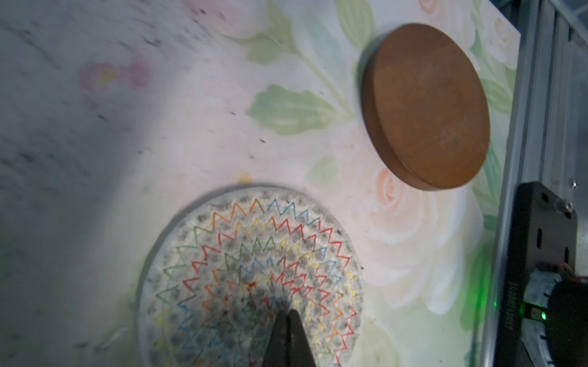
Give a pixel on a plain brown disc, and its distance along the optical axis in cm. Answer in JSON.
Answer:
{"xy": [426, 108], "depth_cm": 13.8}

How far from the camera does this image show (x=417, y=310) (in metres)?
0.132

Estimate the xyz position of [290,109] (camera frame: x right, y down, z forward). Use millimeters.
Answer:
(2, -48, 117)

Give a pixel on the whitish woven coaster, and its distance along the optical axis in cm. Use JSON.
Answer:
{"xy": [254, 270], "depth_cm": 9.7}

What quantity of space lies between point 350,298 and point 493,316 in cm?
13.1

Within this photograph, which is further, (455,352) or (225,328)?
(455,352)

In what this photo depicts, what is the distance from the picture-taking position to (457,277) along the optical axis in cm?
14.6

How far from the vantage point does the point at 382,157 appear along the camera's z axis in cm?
13.4

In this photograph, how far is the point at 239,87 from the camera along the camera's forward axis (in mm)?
109

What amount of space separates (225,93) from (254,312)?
102mm

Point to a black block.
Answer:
[540, 254]

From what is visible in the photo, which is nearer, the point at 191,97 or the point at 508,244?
the point at 191,97

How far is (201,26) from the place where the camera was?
0.106m

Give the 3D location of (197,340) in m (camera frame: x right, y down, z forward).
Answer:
(-0.037, 0.056, 0.088)

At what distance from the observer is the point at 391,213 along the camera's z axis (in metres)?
0.133

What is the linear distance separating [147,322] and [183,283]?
0.060 feet

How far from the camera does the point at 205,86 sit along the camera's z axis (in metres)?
0.104

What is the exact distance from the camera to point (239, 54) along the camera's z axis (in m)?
0.111

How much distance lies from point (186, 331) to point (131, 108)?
94mm

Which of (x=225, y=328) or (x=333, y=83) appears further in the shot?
(x=333, y=83)
